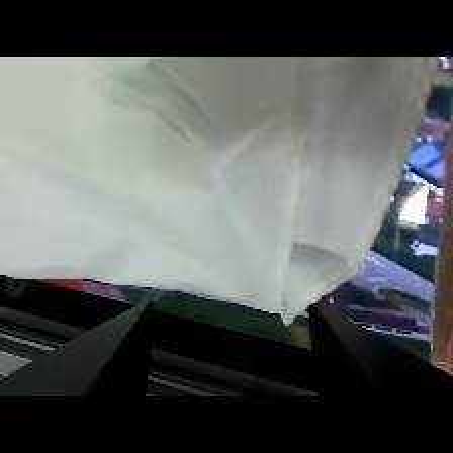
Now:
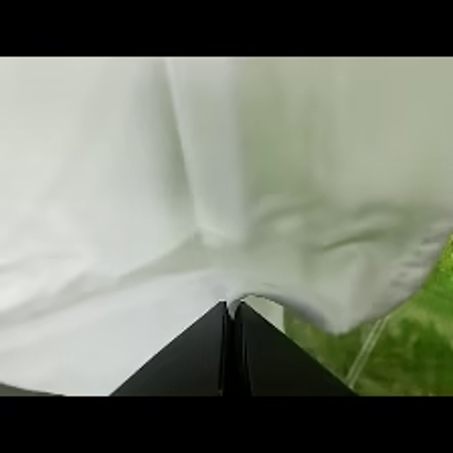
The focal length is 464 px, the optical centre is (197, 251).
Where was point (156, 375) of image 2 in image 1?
on the gripper
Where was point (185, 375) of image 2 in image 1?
on the gripper
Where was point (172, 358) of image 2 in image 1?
on the gripper
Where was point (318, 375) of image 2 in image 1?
on the gripper
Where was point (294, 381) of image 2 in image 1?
on the gripper
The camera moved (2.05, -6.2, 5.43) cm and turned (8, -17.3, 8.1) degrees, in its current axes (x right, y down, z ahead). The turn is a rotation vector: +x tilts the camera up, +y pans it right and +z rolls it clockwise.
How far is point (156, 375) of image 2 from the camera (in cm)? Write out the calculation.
Match in image 1: it moves with the camera, so can't triangulate
Estimated depth ≈ 11.2 cm
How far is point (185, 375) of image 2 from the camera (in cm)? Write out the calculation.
Match in image 1: it moves with the camera, so can't triangulate
Estimated depth ≈ 11.2 cm
